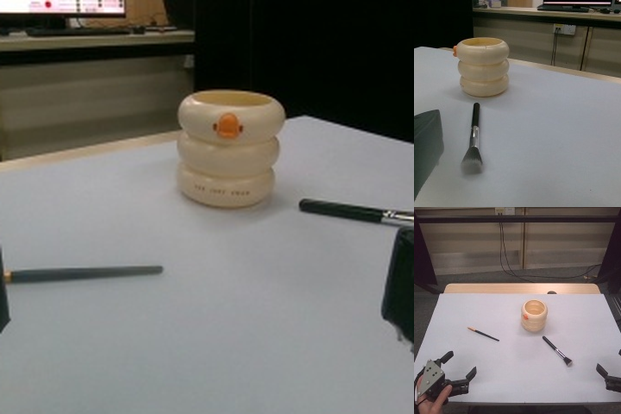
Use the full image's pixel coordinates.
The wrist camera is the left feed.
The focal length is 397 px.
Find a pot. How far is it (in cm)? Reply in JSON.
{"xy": [230, 148], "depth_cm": 36.3}
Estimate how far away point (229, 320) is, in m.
0.25
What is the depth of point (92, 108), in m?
1.73
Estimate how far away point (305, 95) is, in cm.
135.1
